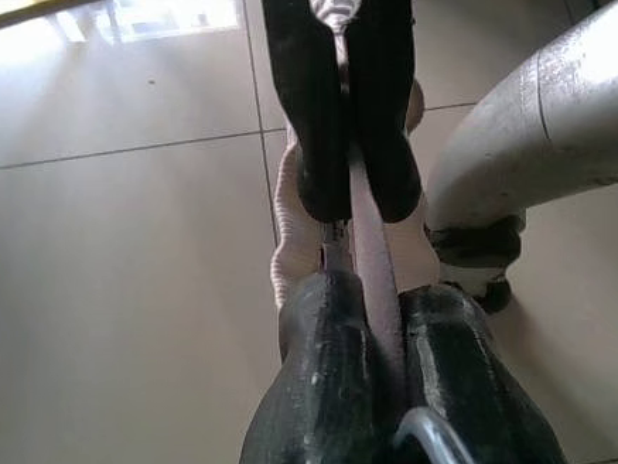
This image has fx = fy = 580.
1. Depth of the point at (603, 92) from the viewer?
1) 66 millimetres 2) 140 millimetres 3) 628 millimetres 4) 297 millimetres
4
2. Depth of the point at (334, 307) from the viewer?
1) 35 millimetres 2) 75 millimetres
2
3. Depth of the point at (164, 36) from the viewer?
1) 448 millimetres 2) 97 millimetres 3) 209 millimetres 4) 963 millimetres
4
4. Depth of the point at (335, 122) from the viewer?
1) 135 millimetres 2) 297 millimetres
1
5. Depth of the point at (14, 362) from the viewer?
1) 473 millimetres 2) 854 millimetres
2
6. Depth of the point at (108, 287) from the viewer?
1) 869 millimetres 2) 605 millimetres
1
